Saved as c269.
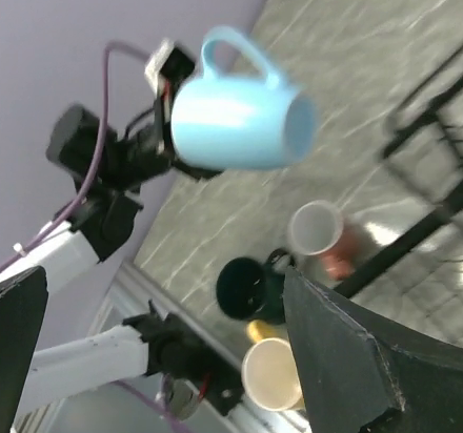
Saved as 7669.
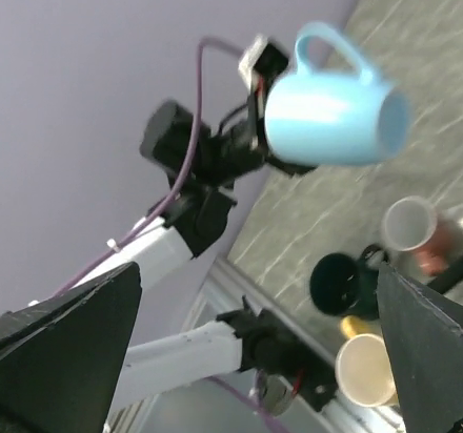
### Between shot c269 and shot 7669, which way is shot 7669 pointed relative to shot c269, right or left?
left

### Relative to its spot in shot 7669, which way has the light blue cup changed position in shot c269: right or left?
left

